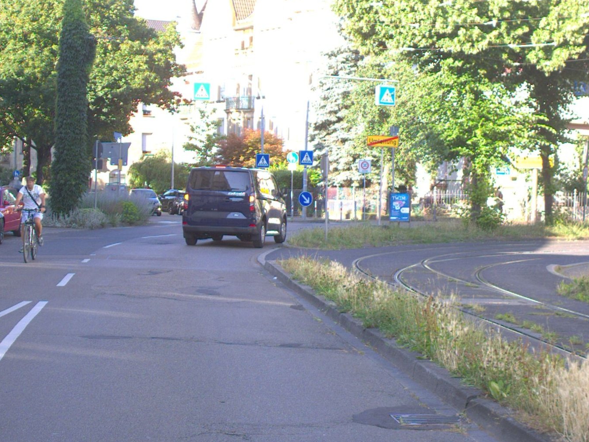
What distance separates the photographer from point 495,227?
4875 cm

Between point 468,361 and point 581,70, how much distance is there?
4204 centimetres

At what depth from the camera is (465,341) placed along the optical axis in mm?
13104

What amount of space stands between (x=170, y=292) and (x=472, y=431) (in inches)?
475

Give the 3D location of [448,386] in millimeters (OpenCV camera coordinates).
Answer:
(1181, 1263, 11503)

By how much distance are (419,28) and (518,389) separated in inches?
1482

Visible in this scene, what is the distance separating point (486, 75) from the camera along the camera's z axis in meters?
48.2

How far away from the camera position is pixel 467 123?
48.1 meters

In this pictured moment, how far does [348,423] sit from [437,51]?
39.3 metres

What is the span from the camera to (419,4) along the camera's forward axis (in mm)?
46554

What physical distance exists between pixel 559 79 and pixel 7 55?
3102cm

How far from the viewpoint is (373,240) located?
40.9 metres

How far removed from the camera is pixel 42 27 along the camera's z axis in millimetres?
69213

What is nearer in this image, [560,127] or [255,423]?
[255,423]

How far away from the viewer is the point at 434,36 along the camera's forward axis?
4707 centimetres

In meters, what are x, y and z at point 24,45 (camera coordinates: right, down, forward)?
(-12.69, -8.16, 69.64)

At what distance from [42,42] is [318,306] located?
54.3m

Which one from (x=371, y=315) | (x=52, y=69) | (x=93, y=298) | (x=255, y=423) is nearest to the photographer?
(x=255, y=423)

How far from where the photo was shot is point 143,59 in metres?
71.0

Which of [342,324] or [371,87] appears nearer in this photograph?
[342,324]

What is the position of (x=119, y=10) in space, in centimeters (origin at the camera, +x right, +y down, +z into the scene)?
(-837, -998, 7098)

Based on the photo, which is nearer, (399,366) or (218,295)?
(399,366)

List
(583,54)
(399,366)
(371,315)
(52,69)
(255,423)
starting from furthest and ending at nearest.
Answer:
(52,69), (583,54), (371,315), (399,366), (255,423)
